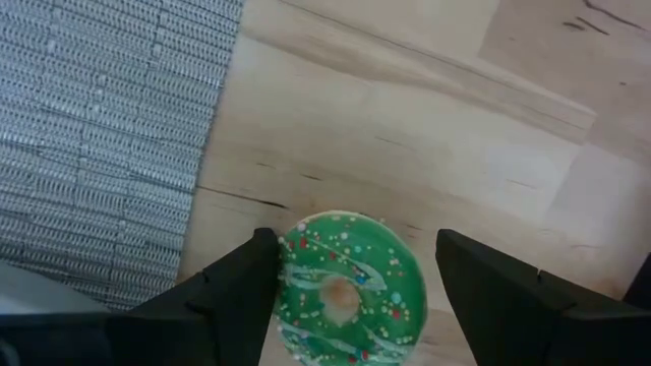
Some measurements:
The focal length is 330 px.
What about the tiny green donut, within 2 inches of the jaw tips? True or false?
True.

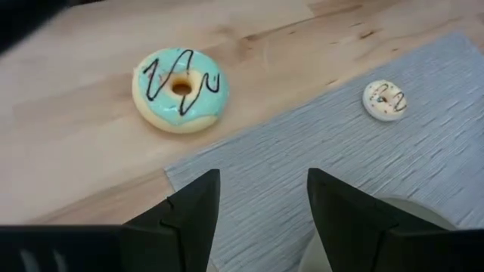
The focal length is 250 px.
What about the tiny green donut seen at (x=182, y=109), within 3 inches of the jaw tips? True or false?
False.

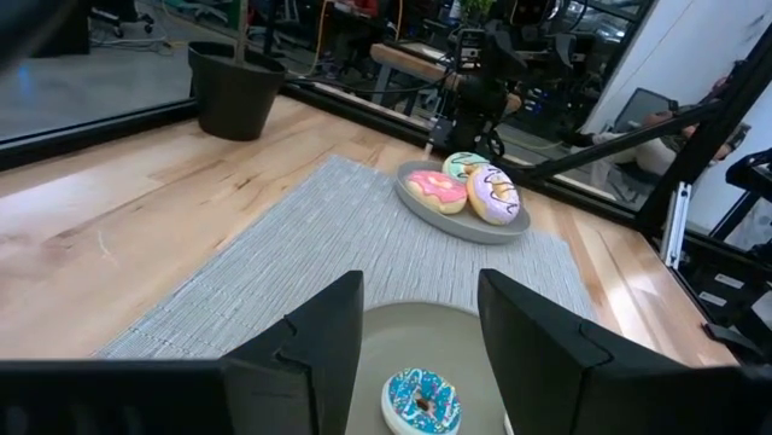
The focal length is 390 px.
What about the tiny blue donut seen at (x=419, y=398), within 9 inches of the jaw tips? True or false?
True.

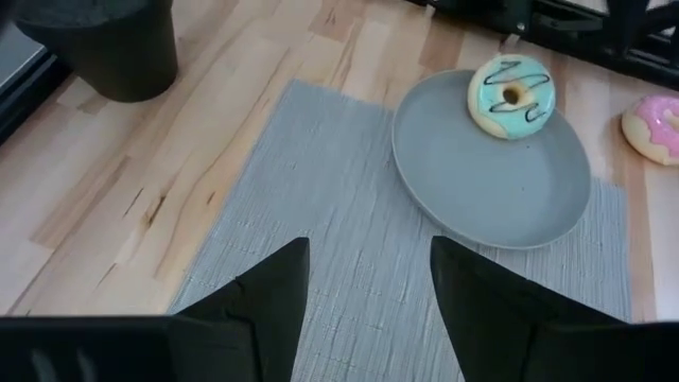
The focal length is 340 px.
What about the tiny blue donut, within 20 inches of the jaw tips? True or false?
True.

